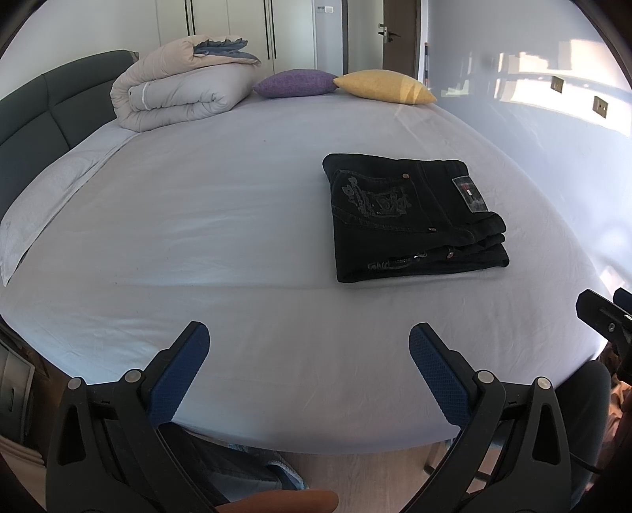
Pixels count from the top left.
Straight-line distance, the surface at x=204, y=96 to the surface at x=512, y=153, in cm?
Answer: 194.0cm
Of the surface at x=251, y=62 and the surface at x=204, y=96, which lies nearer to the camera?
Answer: the surface at x=204, y=96
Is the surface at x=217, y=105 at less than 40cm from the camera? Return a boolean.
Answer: false
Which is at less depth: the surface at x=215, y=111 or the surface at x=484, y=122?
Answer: the surface at x=215, y=111
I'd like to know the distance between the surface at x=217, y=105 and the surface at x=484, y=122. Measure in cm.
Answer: 201.0cm
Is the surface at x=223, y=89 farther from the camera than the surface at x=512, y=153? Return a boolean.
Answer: false
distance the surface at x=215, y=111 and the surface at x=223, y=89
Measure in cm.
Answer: 9.9cm
